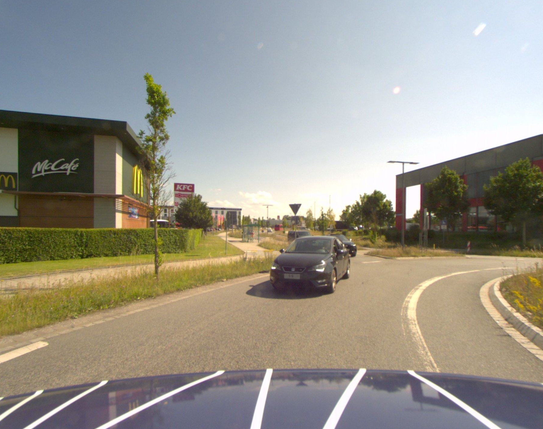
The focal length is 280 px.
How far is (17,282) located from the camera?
27.3 ft

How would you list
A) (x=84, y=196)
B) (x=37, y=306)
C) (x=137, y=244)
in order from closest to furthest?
(x=37, y=306) < (x=137, y=244) < (x=84, y=196)

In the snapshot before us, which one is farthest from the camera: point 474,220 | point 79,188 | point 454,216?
point 474,220

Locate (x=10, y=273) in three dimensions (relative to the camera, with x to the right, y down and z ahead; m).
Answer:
(-9.52, 2.17, 9.85)

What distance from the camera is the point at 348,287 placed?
8281 millimetres

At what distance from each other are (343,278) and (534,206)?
26.7m

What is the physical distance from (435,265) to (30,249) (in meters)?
19.9

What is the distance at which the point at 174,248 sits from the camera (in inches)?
728

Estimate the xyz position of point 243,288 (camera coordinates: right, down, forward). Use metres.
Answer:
(-0.84, 2.23, 8.02)

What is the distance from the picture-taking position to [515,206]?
84.0 feet

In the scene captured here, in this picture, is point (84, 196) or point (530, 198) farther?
point (530, 198)

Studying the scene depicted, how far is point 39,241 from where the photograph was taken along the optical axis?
12710 mm

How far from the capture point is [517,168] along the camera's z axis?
27.5 metres

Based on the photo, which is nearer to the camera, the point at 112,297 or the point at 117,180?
the point at 112,297

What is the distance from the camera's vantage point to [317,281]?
6.86 m

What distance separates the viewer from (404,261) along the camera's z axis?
1688 cm

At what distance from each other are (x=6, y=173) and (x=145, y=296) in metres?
21.0

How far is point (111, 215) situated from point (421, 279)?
21.1 meters

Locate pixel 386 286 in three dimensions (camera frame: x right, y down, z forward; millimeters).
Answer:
(3554, 2248, 8435)

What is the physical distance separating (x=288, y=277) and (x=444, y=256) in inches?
642

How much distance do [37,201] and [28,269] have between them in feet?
38.7

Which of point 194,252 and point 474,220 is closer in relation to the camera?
point 194,252

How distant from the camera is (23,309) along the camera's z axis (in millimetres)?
5409
